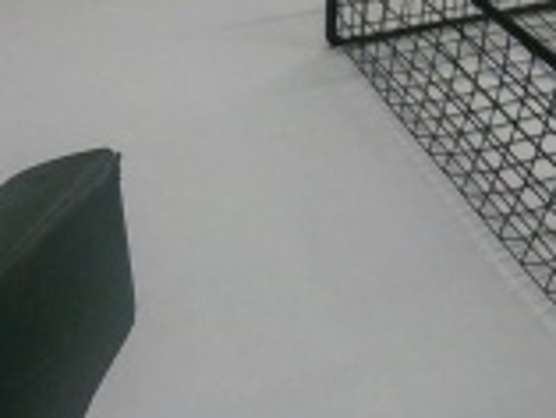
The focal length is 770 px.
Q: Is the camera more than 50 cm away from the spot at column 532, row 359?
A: no
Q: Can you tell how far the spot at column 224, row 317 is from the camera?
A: It's 24.1 cm away.
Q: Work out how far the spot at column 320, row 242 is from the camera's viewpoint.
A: Close to 26.7 cm.
